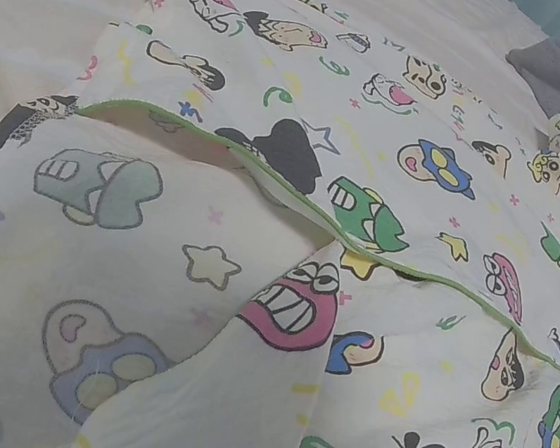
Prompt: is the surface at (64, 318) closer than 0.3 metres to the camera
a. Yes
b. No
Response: a.

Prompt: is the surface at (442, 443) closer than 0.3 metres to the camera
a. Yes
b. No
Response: a.

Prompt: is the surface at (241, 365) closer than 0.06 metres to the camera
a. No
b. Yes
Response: a.

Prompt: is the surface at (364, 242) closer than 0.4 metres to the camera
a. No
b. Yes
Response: b.

